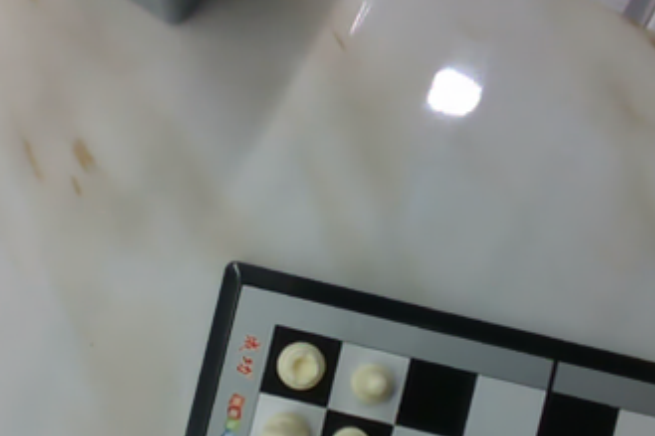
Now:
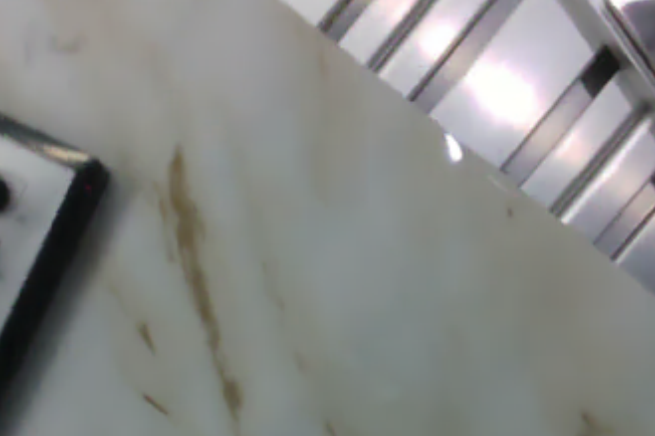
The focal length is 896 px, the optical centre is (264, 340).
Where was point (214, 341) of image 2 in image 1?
out of view
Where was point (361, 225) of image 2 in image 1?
out of view
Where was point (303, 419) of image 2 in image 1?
out of view
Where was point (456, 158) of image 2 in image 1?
out of view
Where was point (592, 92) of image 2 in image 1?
out of view
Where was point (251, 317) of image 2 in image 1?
out of view
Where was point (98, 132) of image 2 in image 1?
out of view
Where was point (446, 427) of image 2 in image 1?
out of view
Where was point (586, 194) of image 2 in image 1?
out of view
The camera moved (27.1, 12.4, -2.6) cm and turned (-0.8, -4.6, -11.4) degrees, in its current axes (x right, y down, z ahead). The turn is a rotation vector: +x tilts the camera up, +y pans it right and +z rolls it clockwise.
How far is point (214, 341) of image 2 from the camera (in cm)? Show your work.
Match in image 1: out of view, so can't triangulate
Depth ~ 31.4 cm
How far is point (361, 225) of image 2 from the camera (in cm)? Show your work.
Match in image 1: out of view, so can't triangulate
Depth ~ 31.1 cm
